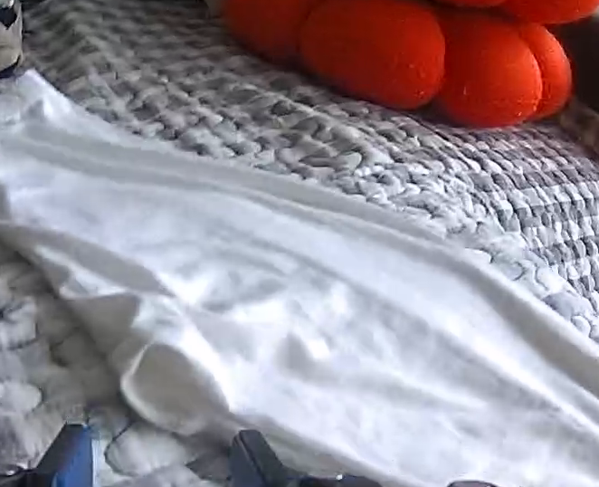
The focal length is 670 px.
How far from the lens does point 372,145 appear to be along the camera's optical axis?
459 mm

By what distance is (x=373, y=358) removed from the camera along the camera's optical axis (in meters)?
0.258

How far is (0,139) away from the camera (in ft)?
1.138

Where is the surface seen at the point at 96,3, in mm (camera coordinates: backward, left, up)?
(-626, 195, 245)

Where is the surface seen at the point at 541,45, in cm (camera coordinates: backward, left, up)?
(-60.8, -24.2, 19.0)

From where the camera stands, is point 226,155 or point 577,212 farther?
point 577,212

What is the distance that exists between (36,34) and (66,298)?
0.409 m

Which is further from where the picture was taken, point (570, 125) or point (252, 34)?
point (570, 125)

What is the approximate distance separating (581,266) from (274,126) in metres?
0.290

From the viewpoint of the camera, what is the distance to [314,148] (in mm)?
450

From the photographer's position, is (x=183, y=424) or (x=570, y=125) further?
(x=570, y=125)

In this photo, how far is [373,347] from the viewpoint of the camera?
262mm

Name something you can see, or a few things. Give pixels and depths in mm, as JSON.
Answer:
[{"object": "white garment", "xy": [244, 268], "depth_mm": 283}]

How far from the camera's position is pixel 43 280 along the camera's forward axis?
25.3cm

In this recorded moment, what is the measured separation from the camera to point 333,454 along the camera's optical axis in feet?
0.695

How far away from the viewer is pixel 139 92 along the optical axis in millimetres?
472

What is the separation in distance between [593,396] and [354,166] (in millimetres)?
217

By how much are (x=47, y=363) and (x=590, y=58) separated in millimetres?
679
